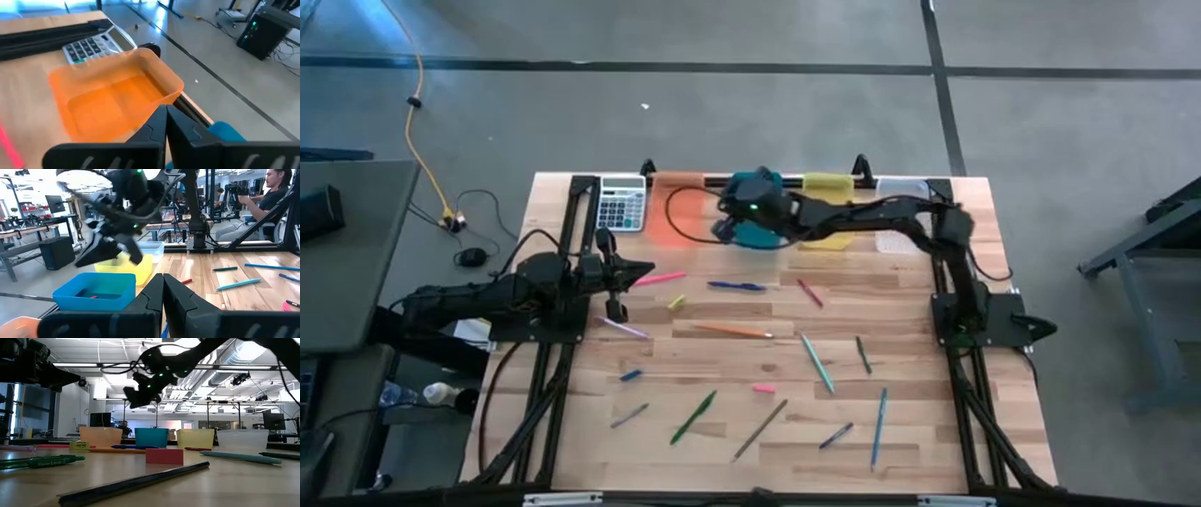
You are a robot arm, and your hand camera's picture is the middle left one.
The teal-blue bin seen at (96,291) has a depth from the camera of 47cm.
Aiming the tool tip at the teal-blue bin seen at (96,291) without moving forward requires 18cm to the left and 21cm down.
